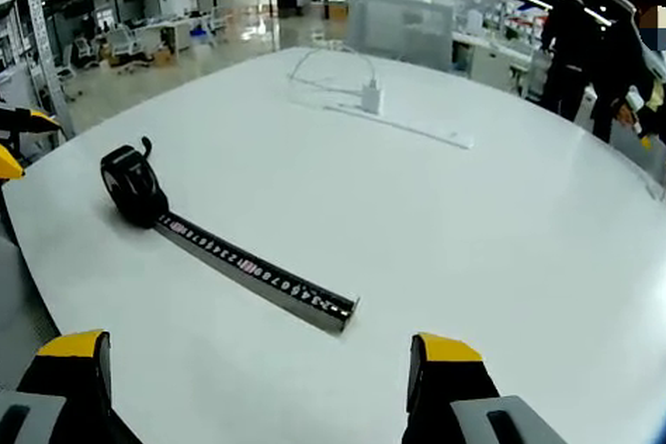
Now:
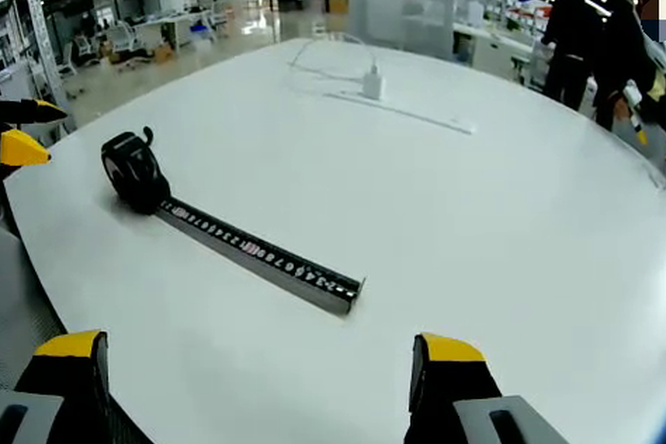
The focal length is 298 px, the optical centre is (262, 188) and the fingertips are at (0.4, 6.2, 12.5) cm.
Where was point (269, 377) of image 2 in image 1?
[264, 391]
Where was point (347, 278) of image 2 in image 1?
[342, 297]
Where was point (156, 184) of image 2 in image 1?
[155, 199]
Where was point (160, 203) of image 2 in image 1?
[159, 217]
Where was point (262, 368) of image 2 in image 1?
[257, 383]
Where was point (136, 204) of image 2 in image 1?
[135, 217]
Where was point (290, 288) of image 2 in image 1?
[286, 306]
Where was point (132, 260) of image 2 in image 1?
[130, 273]
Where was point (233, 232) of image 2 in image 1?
[231, 250]
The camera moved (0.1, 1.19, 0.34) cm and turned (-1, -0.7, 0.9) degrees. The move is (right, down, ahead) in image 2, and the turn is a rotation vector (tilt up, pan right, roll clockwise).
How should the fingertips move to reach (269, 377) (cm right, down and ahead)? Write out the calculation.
Same point in image 1: (264, 391)
Lens distortion: too large to triangulate
Depth by eye ≈ 18.1 cm
Right of the camera ≈ 0.5 cm
Down from the camera ≈ 13.4 cm
From the fingertips = (right, down, depth) − fingertips = (0.5, 13.4, 18.1) − (0.4, 6.2, 12.5) = (0.1, 7.2, 5.6) cm
Would closing now pinch that exact spot? no
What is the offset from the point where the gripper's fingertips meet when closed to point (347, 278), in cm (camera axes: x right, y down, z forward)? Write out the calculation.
Same point in image 1: (342, 297)
Lens distortion: too large to triangulate
Depth by eye ≈ 22.8 cm
Right of the camera ≈ 7.0 cm
Down from the camera ≈ 7.4 cm
From the fingertips = (right, down, depth) − fingertips = (7.0, 7.4, 22.8) − (0.4, 6.2, 12.5) = (6.6, 1.2, 10.3) cm
Would closing now pinch that exact spot? no
